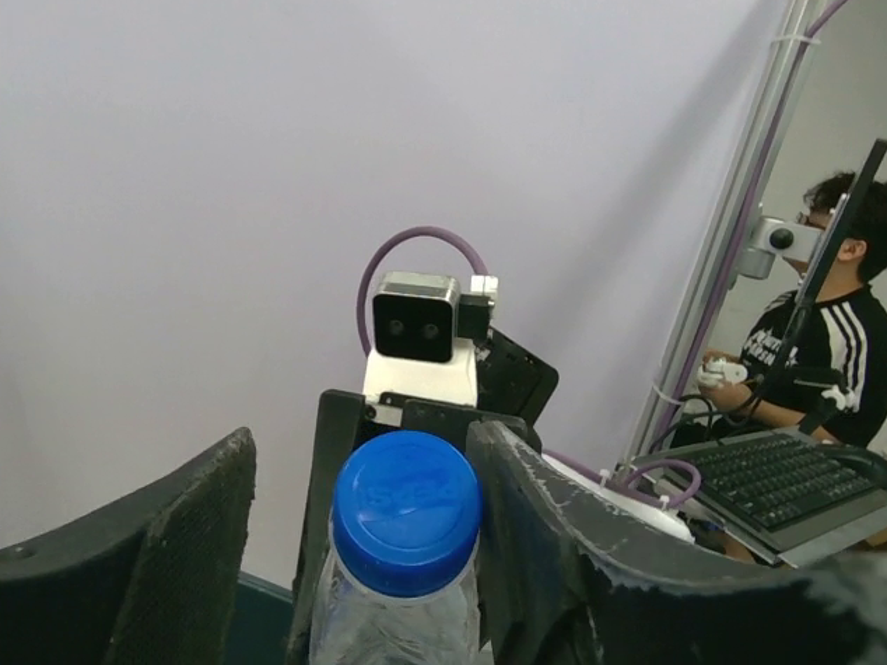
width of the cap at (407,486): 3 centimetres
